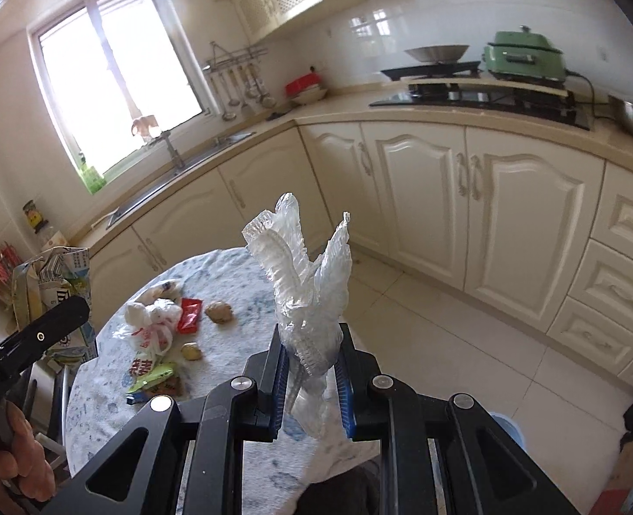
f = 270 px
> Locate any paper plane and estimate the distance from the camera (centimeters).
I can't spot any paper plane.
> Which is nearer to us in this shot, the point at (358, 355) or the point at (110, 188)?
For the point at (358, 355) versus the point at (110, 188), closer to the camera is the point at (358, 355).
> Estimate the true distance between the point at (330, 49) and the point at (506, 285). In centimeters, please.
The real-world distance between the point at (330, 49) and the point at (506, 285) is approximately 159.3 cm.
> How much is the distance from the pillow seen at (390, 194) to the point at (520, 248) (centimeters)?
This photo doesn't show any pillow.
> Does this frame include the wrappers? True or false?
true
